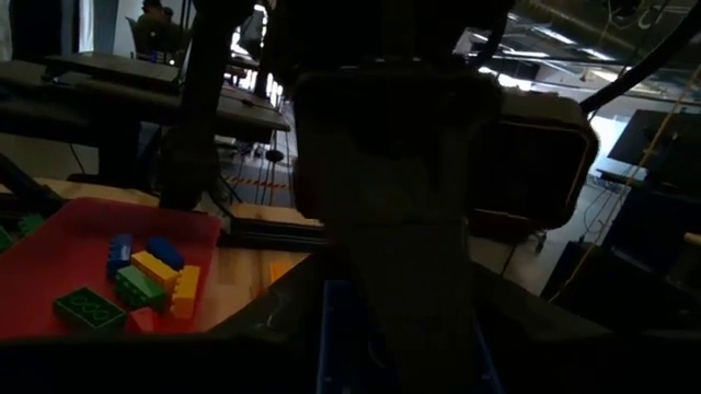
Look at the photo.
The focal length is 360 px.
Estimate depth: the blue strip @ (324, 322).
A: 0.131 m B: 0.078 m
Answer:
B: 0.078 m
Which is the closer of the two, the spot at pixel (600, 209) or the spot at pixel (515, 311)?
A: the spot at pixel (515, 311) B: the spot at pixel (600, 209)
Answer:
A: the spot at pixel (515, 311)
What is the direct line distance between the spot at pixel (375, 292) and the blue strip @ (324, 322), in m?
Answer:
0.014 m
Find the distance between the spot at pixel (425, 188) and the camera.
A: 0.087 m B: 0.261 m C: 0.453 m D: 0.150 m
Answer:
A: 0.087 m
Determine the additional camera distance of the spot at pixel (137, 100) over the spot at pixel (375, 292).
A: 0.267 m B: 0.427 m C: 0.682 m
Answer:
C: 0.682 m
